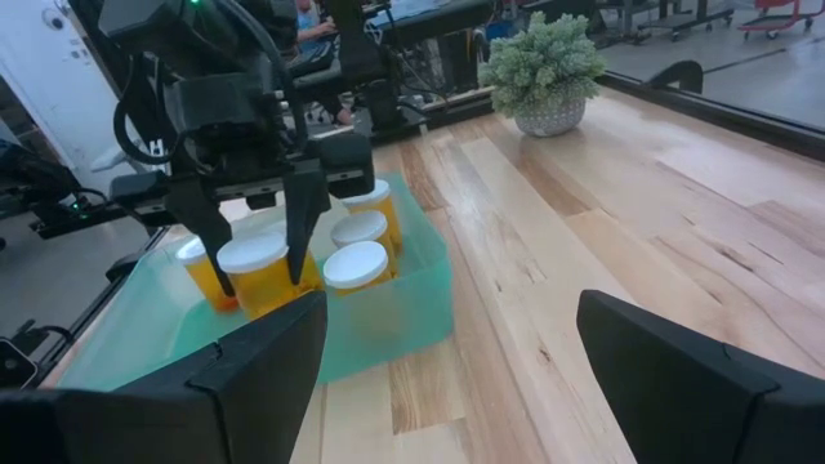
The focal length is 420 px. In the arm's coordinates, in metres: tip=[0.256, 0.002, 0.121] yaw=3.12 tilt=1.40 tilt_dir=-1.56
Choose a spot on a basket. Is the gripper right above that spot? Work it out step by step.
Basket: pixel (389, 330)
Where the gripper would land: below the image
Gap right in the image ~ -0.052 m
Gap up in the image ~ 0.119 m
Image right, in the arm's axes = (cos(yaw), sin(yaw)) = (cos(3.12), sin(3.12)) = (-1.000, 0.022)
Image up, in the arm's axes = (-sin(yaw), cos(yaw)) = (-0.022, -1.000)
Move = gap right * image right + gap up * image up = -0.052 * (-1.000, 0.022) + 0.119 * (-0.022, -1.000) = (0.049, -0.120) m
Target = tip + move = (0.256, 0.002) + (0.049, -0.120) = (0.305, -0.118) m
Distance to move = sqrt(0.049**2 + (-0.120)**2) = 0.130 m
Lined up (within 0.02 m)? 0.130 >= 0.02, so no
